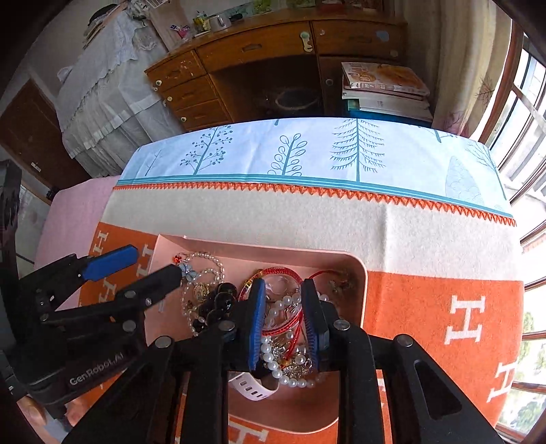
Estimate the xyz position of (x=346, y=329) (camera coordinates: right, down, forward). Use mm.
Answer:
(25, 37, 73)

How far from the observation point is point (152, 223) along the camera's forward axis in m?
0.248

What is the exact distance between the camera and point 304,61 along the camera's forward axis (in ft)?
2.186

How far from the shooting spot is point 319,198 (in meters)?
0.201

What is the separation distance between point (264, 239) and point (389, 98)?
0.555 meters

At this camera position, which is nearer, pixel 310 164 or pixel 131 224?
pixel 310 164

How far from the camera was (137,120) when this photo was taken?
0.890 metres

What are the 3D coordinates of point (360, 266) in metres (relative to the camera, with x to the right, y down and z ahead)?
(0.050, 0.020, 0.126)

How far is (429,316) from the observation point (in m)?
0.135

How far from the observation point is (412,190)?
7.17 inches

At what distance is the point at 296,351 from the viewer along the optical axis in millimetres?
137

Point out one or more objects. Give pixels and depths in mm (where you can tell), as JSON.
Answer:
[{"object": "red cord bracelet", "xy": [283, 271]}, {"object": "white watch strap", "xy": [252, 388], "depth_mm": 105}, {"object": "orange blanket", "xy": [443, 307], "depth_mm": 133}]

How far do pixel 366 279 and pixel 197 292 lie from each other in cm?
15.2

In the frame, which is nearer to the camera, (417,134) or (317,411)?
(317,411)

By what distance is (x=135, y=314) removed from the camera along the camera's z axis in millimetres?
80

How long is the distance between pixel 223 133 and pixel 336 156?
0.177 metres

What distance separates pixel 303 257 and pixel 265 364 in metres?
0.087

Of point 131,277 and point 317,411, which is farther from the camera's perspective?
point 131,277
